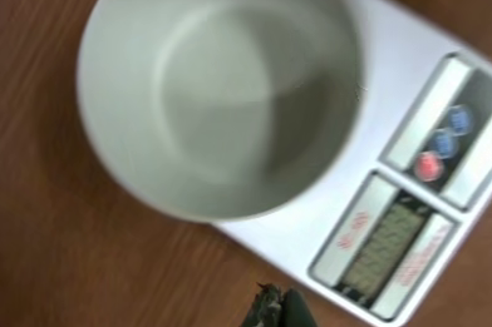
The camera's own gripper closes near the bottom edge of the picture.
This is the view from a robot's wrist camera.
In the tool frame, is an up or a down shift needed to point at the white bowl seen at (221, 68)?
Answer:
up
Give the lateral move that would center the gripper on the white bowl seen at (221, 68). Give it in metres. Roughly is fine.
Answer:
left 0.03m
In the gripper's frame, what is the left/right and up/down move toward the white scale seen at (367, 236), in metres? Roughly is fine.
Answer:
right 0.04m, down 0.06m
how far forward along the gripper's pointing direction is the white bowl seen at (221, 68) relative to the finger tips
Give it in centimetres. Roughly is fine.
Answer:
about 14cm
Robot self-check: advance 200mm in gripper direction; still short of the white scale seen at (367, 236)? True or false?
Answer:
false
